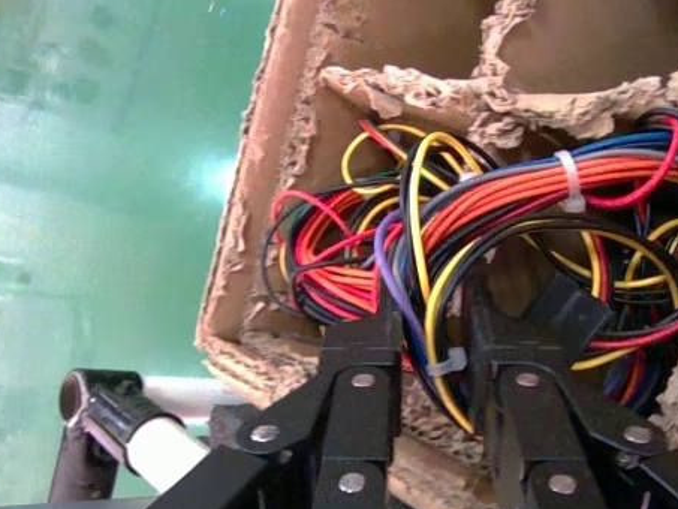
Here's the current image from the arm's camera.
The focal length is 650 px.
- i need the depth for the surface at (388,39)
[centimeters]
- 26.1 cm
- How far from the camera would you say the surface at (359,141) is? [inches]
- 9.5 in
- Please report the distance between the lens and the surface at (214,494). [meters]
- 0.092 m
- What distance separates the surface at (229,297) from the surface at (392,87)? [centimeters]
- 9.1 cm
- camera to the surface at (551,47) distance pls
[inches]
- 7.6 in
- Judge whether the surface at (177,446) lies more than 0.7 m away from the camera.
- No
